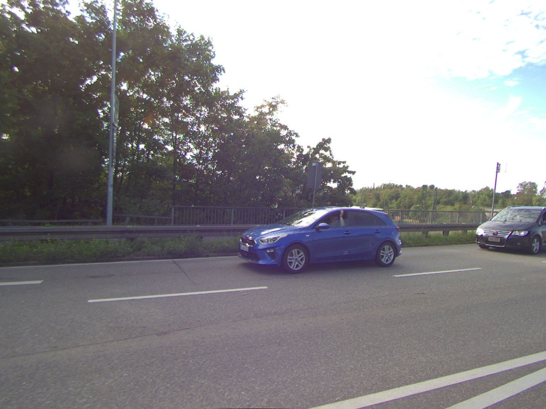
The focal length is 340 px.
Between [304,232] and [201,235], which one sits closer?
[304,232]

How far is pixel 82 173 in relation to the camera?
12.2 metres

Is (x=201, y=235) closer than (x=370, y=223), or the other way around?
(x=370, y=223)

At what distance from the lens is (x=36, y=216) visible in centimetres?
1259

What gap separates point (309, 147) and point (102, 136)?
37.0 feet

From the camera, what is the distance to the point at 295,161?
15766mm

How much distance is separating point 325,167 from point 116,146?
10.6 metres

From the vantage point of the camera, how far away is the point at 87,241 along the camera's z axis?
8417 mm

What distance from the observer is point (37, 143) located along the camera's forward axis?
11.4 metres

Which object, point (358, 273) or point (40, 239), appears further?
point (40, 239)

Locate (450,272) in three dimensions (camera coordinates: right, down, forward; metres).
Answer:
(4.01, 1.48, 7.81)

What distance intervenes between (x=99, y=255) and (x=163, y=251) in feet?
5.18

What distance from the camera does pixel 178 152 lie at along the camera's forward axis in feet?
50.2

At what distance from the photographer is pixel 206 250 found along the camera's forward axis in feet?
31.0

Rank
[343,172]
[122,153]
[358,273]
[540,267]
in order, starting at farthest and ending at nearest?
[343,172], [122,153], [540,267], [358,273]

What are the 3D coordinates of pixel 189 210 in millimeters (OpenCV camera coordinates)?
(-3440, 219, 13669)

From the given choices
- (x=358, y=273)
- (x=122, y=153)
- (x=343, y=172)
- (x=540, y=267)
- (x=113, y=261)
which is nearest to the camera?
(x=358, y=273)

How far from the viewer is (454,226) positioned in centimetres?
1533

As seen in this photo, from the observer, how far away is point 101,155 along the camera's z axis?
40.7ft

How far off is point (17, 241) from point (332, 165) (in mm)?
14173

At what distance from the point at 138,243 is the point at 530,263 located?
418 inches

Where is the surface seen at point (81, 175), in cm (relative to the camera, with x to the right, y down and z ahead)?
(-713, -105, 1219)

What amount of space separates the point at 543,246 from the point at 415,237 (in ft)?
15.6
